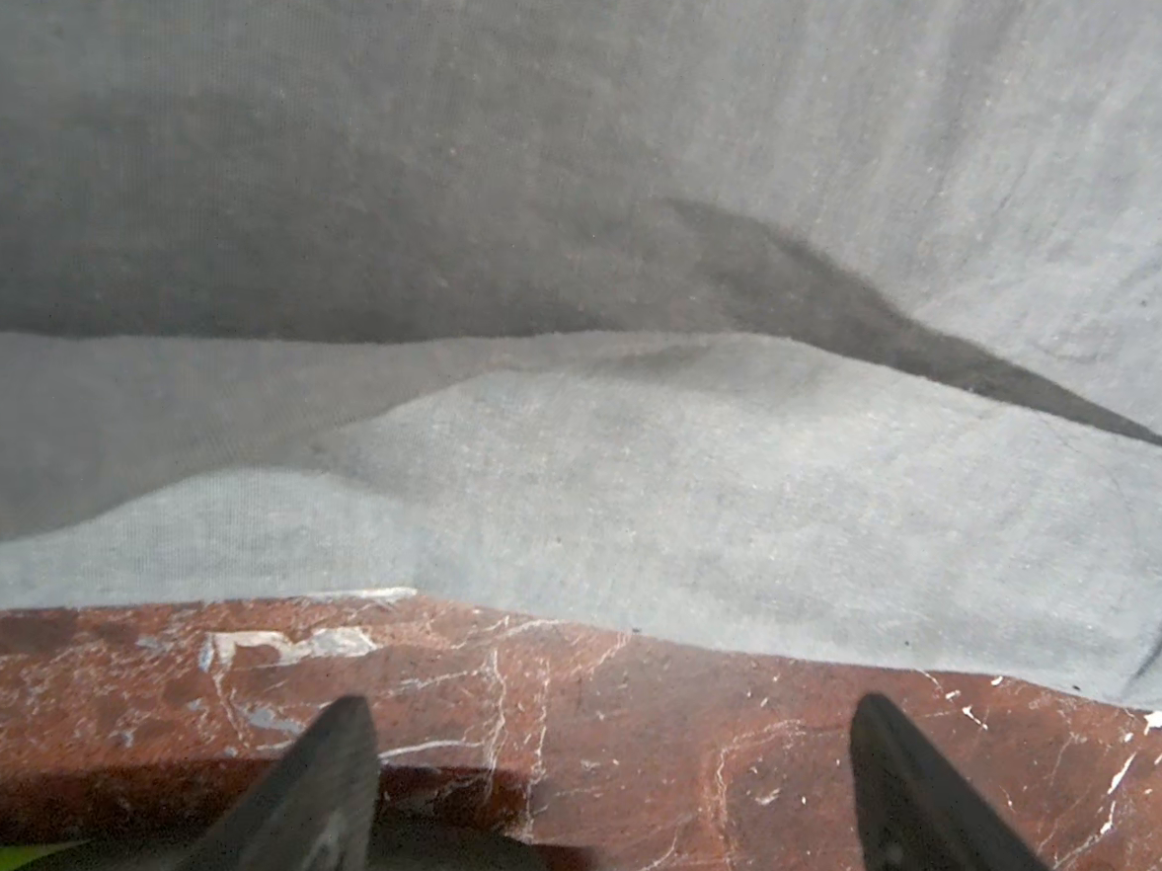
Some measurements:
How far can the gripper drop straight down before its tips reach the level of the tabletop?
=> about 2.4 inches
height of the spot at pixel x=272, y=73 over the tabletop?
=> about 0.0 inches
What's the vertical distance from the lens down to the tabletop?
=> about 5.1 inches
